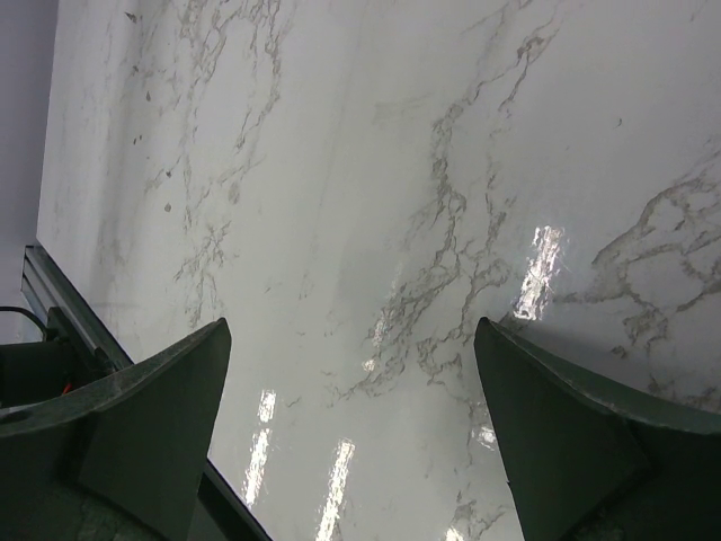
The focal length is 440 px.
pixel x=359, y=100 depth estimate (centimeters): 20
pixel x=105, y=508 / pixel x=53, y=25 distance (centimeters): 75
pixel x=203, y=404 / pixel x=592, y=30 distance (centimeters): 16
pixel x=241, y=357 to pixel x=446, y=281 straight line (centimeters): 15
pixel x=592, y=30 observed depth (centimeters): 13
